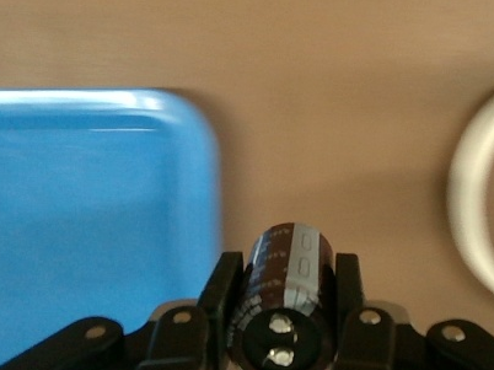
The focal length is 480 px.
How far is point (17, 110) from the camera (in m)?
0.243
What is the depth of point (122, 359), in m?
0.109
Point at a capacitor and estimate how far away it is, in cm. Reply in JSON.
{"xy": [282, 331], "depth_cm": 12.1}
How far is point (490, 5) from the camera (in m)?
0.293
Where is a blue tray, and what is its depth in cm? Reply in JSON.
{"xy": [69, 202], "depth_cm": 27.7}
